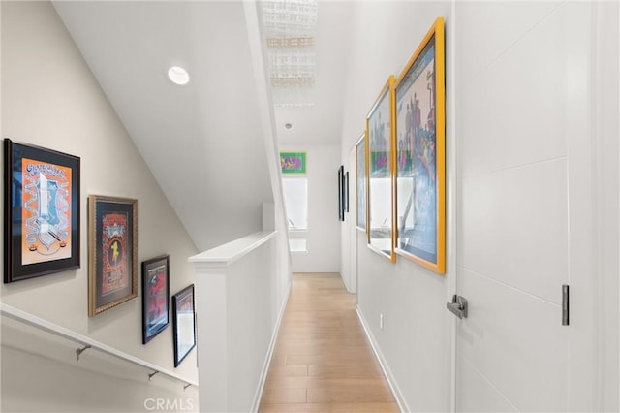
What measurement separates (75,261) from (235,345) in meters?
1.33

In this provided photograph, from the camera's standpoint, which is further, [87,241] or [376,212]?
[376,212]

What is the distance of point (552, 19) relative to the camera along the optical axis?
2.43ft

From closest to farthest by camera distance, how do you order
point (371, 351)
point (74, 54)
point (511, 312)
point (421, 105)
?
point (511, 312) → point (421, 105) → point (74, 54) → point (371, 351)

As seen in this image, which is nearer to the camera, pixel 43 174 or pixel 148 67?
pixel 43 174

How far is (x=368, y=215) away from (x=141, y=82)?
2.19 meters

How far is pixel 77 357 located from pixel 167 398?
1413 millimetres

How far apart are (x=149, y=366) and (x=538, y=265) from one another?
2701mm

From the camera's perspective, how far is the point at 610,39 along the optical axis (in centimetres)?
59

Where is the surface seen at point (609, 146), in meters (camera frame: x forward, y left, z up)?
(0.58, -0.56, 0.11)

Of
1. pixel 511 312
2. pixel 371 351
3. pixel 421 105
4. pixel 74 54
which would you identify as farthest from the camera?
pixel 371 351

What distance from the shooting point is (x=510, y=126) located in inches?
35.7

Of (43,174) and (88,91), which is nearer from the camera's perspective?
(43,174)

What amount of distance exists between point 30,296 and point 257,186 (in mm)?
1869

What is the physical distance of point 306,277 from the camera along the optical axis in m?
5.72

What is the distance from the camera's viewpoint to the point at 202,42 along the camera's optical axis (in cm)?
197

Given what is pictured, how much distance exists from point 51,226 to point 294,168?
453 centimetres

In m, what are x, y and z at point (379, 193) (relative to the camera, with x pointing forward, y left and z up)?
(2.59, -0.57, 0.11)

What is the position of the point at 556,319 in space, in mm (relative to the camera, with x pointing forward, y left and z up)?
(729, -574, -263)

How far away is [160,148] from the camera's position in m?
2.73

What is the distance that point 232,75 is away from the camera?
214 cm

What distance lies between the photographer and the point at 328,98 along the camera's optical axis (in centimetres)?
524

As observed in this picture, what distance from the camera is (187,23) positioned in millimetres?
1878
